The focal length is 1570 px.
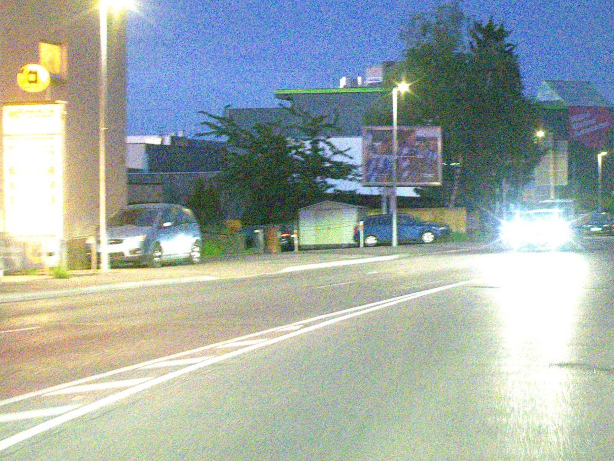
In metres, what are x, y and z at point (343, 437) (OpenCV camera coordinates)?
(0.23, 1.30, 9.93)

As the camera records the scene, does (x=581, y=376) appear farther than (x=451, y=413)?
Yes

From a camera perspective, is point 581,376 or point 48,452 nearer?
point 48,452

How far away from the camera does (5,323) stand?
1975 cm

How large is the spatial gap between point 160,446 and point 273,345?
22.3 ft

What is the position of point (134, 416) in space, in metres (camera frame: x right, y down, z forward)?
(-1.20, 1.28, 10.94)

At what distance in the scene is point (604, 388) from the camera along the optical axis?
42.4ft

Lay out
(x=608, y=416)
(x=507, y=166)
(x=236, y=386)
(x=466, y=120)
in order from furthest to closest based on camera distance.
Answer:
(x=507, y=166) → (x=466, y=120) → (x=236, y=386) → (x=608, y=416)

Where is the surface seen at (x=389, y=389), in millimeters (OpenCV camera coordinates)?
(663, 1270, 12630)

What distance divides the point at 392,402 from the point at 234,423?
1563 millimetres

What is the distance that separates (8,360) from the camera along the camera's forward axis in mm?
14993

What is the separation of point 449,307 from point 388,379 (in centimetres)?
919

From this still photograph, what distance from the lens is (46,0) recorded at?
45.3m

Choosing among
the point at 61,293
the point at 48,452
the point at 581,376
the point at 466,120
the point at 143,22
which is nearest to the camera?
the point at 48,452

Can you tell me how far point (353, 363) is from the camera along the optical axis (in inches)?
571

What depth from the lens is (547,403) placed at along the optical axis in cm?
1179

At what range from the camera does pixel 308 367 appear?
14280 millimetres

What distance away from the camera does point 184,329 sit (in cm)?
1861

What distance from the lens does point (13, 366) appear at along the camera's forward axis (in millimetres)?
14447

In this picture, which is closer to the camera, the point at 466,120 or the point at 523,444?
the point at 523,444

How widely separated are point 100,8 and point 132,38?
2.40m

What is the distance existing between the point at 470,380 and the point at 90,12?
36434 mm

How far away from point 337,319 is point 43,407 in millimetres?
8723
